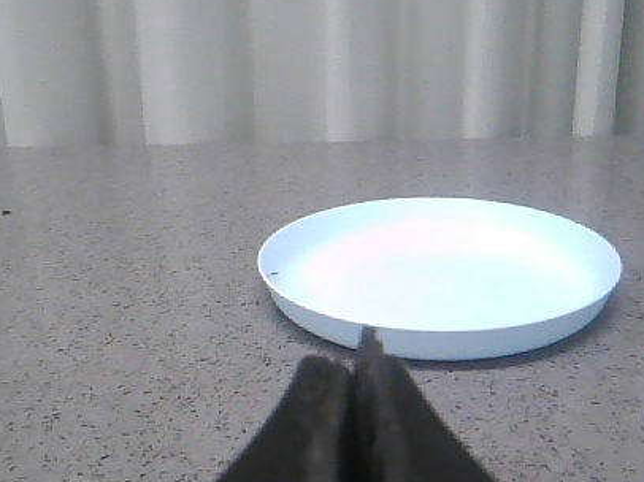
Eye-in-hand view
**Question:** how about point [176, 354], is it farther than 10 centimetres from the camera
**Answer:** Yes.

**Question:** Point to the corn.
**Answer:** I can't see the corn here.

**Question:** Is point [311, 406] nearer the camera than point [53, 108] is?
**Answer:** Yes.

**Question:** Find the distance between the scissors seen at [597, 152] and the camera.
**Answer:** I can't tell, because I don't see any scissors.

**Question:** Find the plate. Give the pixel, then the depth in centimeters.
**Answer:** [441, 275], 42.5 centimetres

